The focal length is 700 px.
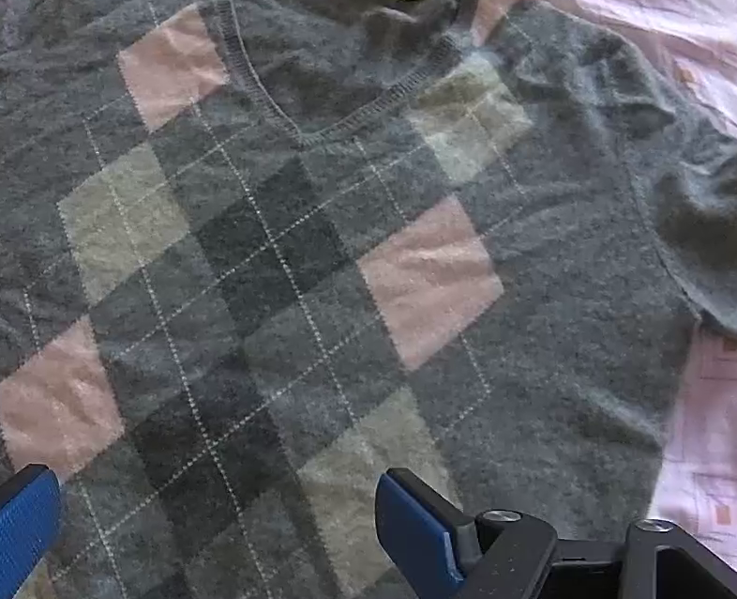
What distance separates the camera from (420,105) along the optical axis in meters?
0.364

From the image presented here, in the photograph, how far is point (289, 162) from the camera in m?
0.345

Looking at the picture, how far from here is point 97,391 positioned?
293 millimetres

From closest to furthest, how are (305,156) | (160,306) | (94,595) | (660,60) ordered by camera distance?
(94,595) → (160,306) → (305,156) → (660,60)

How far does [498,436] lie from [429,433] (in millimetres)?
31

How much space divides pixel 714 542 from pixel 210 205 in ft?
0.967

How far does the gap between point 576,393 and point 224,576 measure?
175 millimetres

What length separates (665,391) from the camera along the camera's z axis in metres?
0.311

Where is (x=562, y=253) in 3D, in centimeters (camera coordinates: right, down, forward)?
(9.6, -2.3, 33.5)

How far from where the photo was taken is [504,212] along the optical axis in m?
0.342

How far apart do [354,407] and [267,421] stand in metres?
0.038

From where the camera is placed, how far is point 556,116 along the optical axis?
0.364 metres

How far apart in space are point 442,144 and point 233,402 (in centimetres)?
16.9

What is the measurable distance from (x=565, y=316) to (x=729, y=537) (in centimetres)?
13.8

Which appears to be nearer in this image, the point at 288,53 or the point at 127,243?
the point at 127,243

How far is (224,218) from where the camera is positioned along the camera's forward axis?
0.330 metres

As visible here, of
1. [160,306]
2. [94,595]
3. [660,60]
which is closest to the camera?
[94,595]

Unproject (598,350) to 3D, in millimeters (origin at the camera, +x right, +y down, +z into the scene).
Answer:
(109, 23, 317)

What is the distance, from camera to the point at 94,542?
27.0 centimetres

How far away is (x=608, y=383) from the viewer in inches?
12.28

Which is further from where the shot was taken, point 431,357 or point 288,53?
point 288,53

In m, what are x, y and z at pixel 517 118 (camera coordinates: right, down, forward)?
(0.083, -0.096, 0.365)

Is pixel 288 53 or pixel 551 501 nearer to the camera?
pixel 551 501
